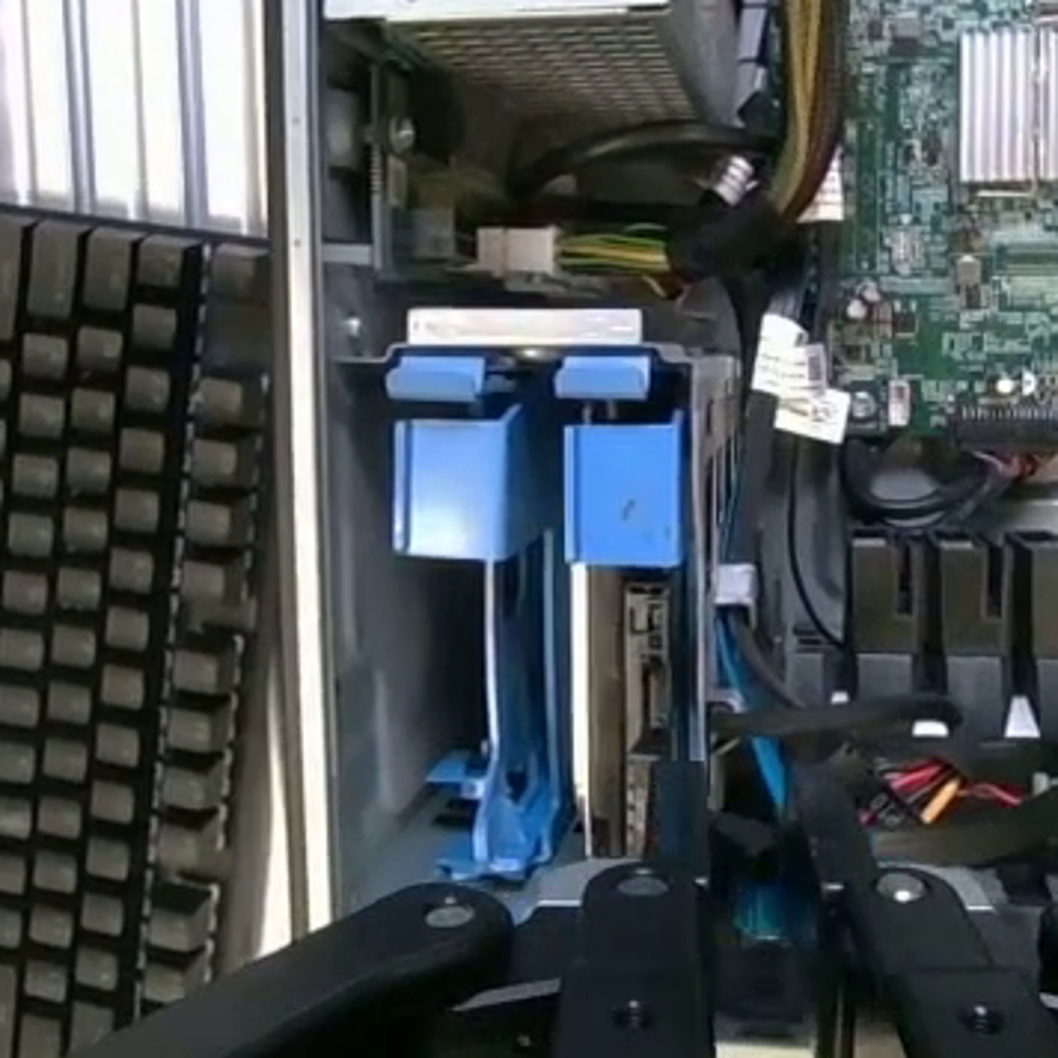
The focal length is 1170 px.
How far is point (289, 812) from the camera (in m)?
0.22
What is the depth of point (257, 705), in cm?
39.0
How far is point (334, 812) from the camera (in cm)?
22.3
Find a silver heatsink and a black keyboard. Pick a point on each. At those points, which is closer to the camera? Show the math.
Silver heatsink: pixel (1038, 87), depth ≈ 32.6 cm
Black keyboard: pixel (81, 515), depth ≈ 37.1 cm
Compare the depths: 32.6 < 37.1
Closer to the camera: silver heatsink
